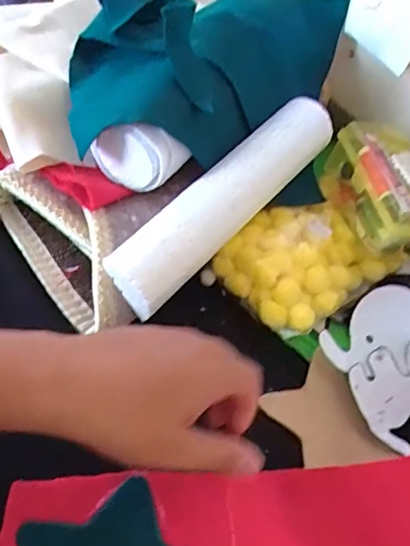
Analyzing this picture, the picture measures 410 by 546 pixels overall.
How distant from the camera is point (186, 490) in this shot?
0.325 metres

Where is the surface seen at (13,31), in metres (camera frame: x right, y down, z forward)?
(-0.189, -0.237, 0.500)

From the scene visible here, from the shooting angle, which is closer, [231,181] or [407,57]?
[231,181]

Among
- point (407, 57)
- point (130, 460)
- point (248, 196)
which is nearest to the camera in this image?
point (130, 460)

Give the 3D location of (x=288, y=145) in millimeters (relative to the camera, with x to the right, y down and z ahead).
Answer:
(68, -105, 448)

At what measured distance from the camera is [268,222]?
0.465 m

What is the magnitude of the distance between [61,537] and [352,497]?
0.184 metres

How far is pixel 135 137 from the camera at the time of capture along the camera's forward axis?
385 mm

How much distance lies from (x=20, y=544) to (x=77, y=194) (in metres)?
0.266

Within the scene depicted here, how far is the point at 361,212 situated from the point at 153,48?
0.235m

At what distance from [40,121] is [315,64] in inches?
10.62

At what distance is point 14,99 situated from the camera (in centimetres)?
44.5

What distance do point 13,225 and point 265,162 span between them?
217 millimetres

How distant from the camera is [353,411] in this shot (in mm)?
401

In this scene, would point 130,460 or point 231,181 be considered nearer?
point 130,460

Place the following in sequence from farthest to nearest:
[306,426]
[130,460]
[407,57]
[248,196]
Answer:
1. [407,57]
2. [248,196]
3. [306,426]
4. [130,460]

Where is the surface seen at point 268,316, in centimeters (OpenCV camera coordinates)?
(4.9, 3.6, 41.5)

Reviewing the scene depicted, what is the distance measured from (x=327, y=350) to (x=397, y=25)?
0.979 feet

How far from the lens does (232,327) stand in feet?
1.376

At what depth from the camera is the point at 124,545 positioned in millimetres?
296

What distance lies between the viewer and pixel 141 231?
0.384 m

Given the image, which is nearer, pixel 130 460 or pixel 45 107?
pixel 130 460

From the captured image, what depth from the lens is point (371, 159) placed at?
461mm
